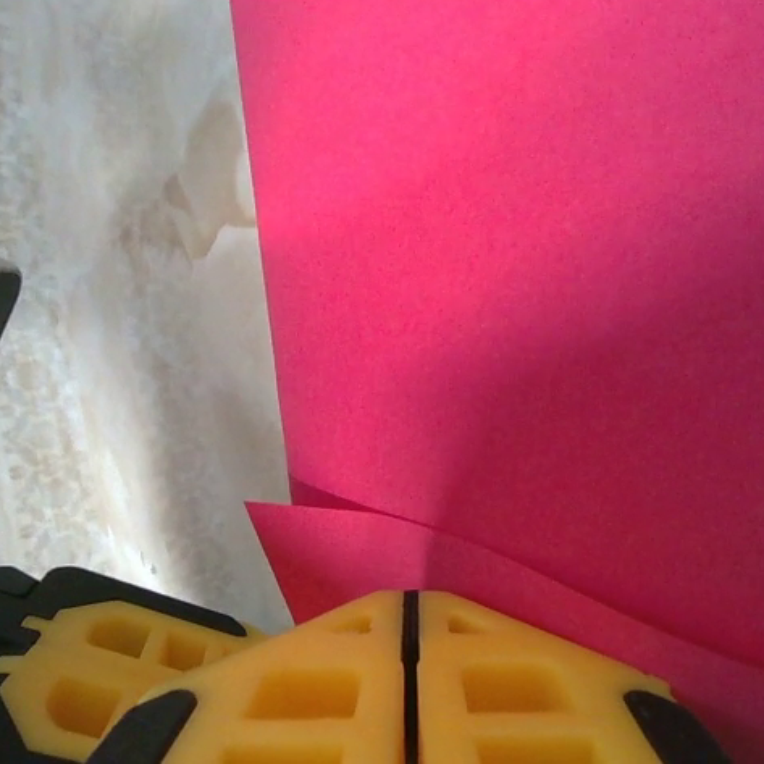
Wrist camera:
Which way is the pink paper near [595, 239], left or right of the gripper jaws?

right

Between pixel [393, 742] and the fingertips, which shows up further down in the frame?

pixel [393, 742]

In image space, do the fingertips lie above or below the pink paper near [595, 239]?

below

